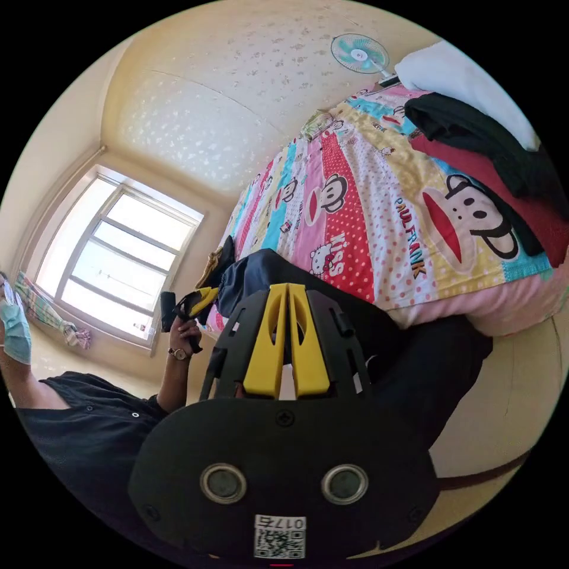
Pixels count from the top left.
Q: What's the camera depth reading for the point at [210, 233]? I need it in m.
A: about 2.11 meters
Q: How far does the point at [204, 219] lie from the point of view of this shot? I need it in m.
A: about 2.09 meters
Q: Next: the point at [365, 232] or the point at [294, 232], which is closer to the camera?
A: the point at [365, 232]
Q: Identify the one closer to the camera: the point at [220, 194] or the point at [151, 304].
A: the point at [151, 304]
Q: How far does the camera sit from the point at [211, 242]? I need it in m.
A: about 2.11 meters
